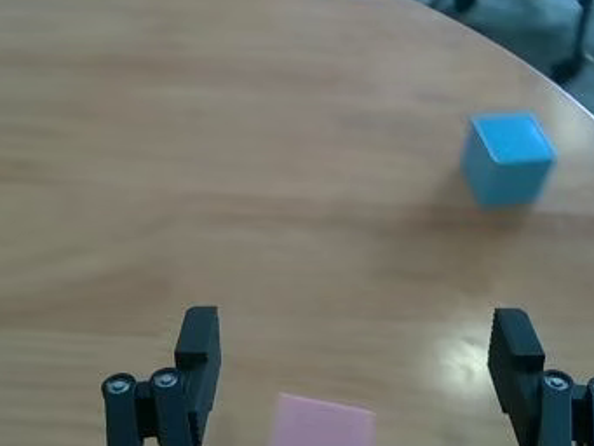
does pixel [316, 291] sit further than 5.8 inches away from the lens
Answer yes or no.
Yes.
Estimate how far pixel [215, 283] lies from the pink block @ [321, 432] in the physical scene. [inches]
Around 4 inches.
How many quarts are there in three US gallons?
There are 12 quarts in three US gallons.
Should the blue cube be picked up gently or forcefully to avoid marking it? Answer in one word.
Gently
I'm wondering how far pixel [361, 255] is from pixel [356, 33]. [inches]
Around 7 inches.
Would the pink block @ [321, 432] be more than 20 inches from the camera in this shot? Answer yes or no.
No.
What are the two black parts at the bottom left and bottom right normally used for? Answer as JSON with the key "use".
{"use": "gripping and holding objects"}
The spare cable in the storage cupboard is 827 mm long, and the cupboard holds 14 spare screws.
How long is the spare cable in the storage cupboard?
The spare cable is 827 mm long.
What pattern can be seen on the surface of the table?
The table has a light brown wood-grain pattern.
